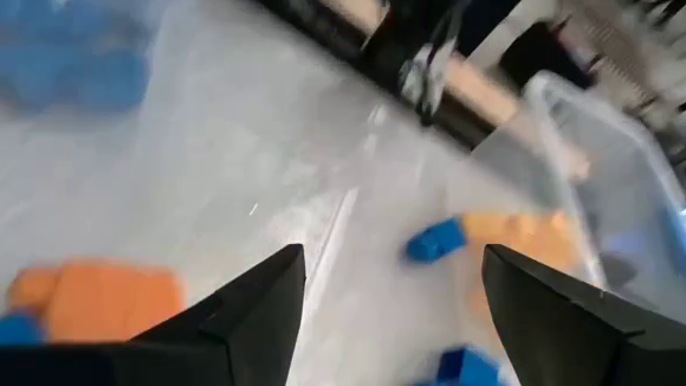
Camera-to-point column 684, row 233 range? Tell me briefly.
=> Point column 684, row 233 sits about 377 millimetres away.
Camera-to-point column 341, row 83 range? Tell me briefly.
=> Point column 341, row 83 sits about 461 millimetres away.
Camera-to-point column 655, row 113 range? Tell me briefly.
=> Point column 655, row 113 sits about 3353 millimetres away.
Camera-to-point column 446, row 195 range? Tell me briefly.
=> Point column 446, row 195 sits about 448 millimetres away.
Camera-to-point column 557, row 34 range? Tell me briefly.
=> Point column 557, row 34 sits about 2377 millimetres away.
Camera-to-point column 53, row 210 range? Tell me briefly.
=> Point column 53, row 210 sits about 262 millimetres away.
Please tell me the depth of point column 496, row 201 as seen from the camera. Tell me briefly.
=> That's 485 millimetres.
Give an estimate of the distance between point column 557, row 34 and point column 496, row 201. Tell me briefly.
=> About 2438 millimetres, straight-line.
